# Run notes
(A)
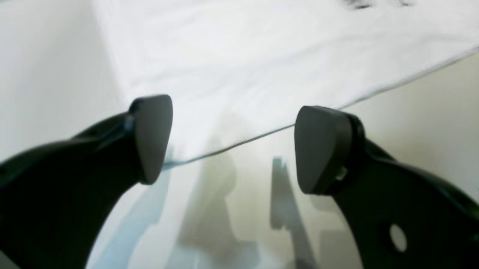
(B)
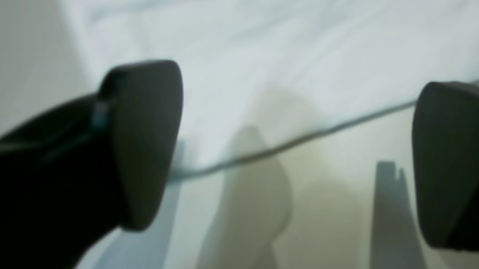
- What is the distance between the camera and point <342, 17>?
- 162 mm
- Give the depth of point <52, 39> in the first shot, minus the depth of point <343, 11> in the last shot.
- 29 mm
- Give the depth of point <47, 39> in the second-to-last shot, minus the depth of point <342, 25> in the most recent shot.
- 29 mm
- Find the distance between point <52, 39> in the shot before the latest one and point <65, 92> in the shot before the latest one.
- 65 mm
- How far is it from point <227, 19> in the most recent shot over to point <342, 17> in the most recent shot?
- 50 mm
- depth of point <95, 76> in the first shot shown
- 180 mm
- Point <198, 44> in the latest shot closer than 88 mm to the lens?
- no
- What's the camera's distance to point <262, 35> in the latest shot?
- 168 mm
